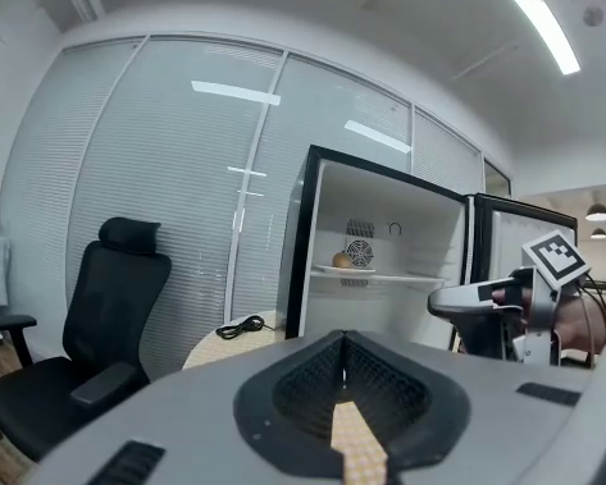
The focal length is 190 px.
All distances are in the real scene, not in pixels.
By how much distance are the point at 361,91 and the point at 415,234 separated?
4.345ft

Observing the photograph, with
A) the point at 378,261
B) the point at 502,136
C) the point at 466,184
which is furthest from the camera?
the point at 502,136

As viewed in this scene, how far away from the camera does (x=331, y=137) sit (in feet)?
3.782

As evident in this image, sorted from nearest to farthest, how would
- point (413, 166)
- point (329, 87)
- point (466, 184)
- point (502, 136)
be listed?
point (329, 87) < point (413, 166) < point (466, 184) < point (502, 136)

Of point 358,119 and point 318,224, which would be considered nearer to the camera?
point 318,224

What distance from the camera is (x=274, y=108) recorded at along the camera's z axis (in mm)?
1077

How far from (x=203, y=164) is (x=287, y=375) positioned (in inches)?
46.45

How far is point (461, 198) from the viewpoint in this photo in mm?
373

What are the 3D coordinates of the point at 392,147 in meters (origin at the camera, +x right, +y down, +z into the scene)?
(0.651, -0.719, 1.254)

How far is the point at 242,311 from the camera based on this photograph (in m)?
1.037

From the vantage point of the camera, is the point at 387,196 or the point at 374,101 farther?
the point at 374,101

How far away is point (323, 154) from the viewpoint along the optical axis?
0.319 m

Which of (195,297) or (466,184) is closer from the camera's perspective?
(195,297)

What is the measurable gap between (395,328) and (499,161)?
108.56 inches

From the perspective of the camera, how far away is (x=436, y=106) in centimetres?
136.8

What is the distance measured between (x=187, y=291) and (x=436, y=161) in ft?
6.703

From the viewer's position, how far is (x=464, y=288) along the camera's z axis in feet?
0.554

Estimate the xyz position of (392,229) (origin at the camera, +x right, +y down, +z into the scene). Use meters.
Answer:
(0.283, -0.041, 0.568)

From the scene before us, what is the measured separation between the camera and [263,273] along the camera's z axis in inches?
41.83

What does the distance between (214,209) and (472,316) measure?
3.645 feet

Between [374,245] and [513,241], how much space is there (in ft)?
1.257

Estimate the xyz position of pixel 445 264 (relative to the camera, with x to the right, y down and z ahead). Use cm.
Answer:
(36.1, 5.9, 41.3)

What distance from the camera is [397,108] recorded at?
1.276 meters
